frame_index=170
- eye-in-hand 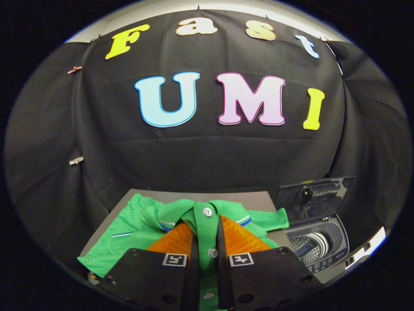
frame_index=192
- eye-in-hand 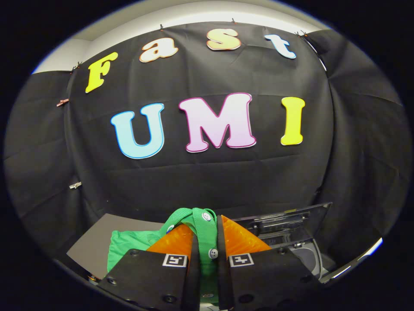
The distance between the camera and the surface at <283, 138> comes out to 688 mm.
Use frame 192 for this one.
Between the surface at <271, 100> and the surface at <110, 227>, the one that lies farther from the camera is the surface at <271, 100>.
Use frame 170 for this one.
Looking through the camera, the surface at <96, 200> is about 779 mm away.
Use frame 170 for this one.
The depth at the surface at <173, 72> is 573 mm.
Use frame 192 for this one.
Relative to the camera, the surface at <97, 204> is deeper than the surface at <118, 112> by 164 mm.
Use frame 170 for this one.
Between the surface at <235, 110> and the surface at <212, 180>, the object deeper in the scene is the surface at <212, 180>.
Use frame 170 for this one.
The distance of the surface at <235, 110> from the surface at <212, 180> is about 467 mm.
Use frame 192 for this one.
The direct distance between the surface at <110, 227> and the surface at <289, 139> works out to 936 mm.
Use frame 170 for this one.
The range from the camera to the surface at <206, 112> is 672 mm.
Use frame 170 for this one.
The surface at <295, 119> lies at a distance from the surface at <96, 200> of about 1499 mm.
